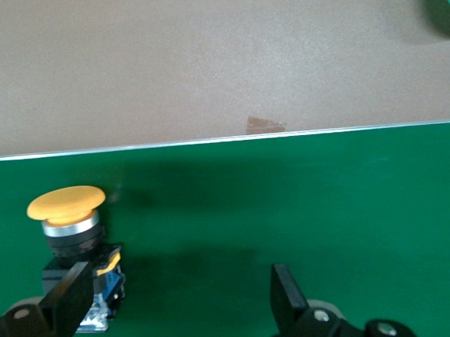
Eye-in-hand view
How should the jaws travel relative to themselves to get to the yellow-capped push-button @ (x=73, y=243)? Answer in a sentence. Relative to the gripper's fingertips, the yellow-capped push-button @ (x=73, y=243) is positioned 6.2 cm to the left, 1.4 cm up and 0.7 cm forward.
